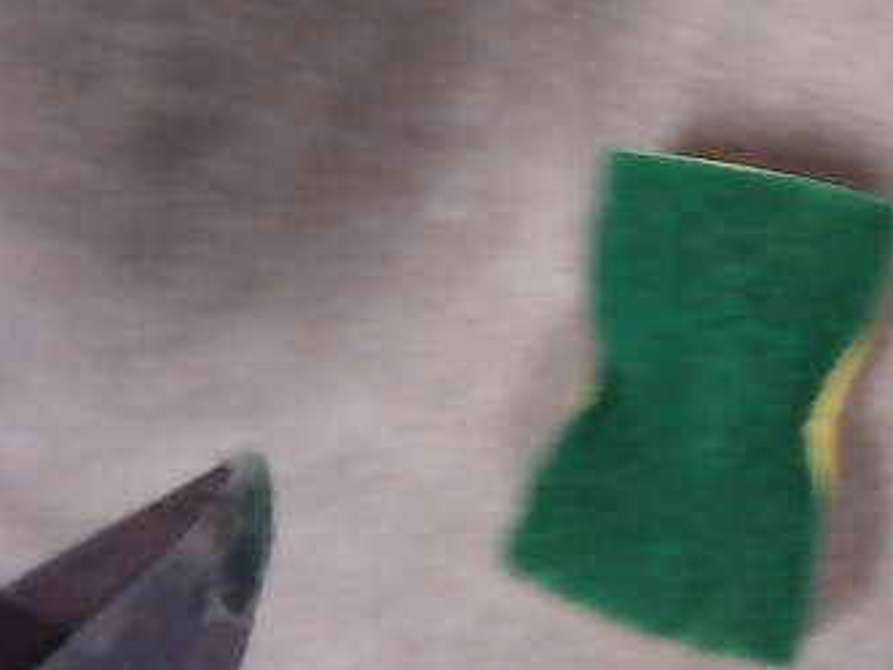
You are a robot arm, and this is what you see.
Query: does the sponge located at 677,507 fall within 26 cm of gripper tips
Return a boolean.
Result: true
